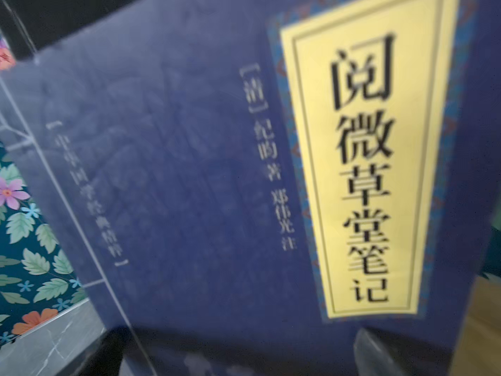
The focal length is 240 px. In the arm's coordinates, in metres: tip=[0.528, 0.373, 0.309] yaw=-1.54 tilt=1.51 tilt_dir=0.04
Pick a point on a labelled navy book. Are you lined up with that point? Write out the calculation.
Labelled navy book: at (211, 191)
Going straight down, the gripper lands at: (232, 340)
Gap right in the image ≈ 0.006 m (as if seen from straight overhead; perspective puts the point's pixel left of the landing spot)
Gap up in the image ≈ 0.005 m
Image right, in the arm's axes = (cos(yaw), sin(yaw)) = (cos(-1.54), sin(-1.54)) = (0.031, -1.000)
Image up, in the arm's axes = (-sin(yaw), cos(yaw)) = (1.000, 0.031)
Move = gap right × image right + gap up × image up = 0.006 × (0.031, -1.000) + 0.005 × (1.000, 0.031) = (0.005, -0.006) m
New position = tip + move = (0.528, 0.373) + (0.005, -0.006) = (0.533, 0.367) m
Distance to move = √(0.005² + (-0.006)²) = 0.008 m
Lined up (within 0.02 m)? 0.008 < 0.02, so yes
